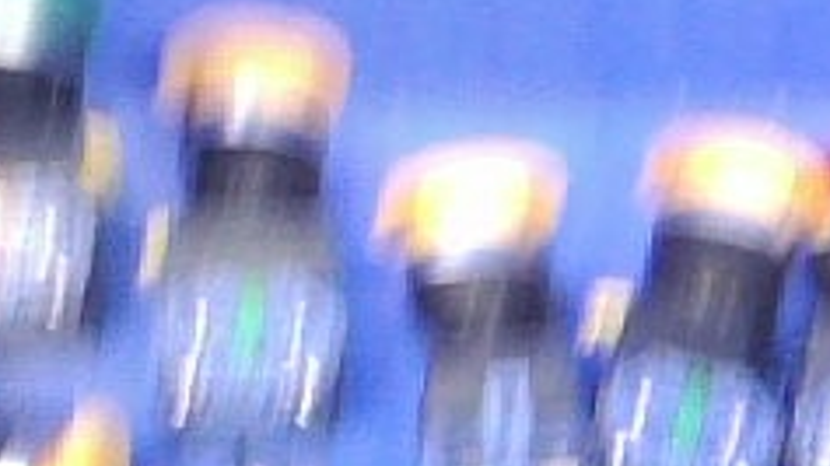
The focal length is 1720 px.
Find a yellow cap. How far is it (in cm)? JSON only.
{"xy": [460, 197], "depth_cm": 32.6}
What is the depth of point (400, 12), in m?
0.373
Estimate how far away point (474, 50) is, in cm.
37.2
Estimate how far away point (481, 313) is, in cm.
32.0
